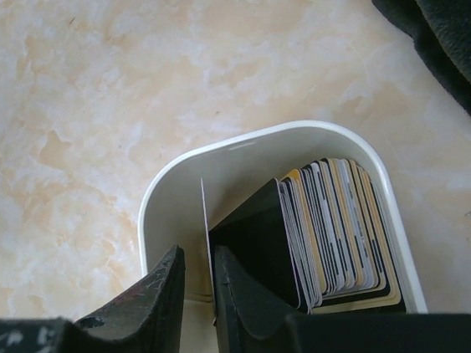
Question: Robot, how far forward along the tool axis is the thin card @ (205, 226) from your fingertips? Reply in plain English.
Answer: Around 3.1 centimetres forward.

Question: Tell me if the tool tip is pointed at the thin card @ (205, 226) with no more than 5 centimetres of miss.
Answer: yes

